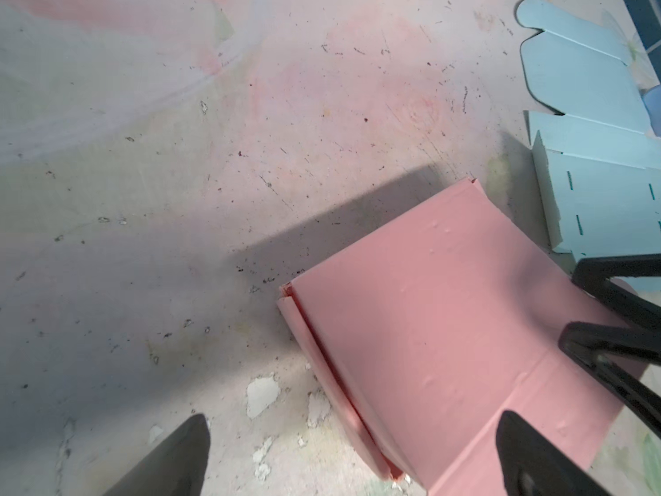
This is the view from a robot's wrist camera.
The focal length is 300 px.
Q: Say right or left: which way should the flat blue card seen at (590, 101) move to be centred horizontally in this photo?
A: left
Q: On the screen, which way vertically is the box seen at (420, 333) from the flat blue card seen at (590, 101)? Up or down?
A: down
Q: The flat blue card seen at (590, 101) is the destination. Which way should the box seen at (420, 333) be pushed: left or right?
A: right
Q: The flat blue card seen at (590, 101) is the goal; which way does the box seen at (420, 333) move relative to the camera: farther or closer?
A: farther
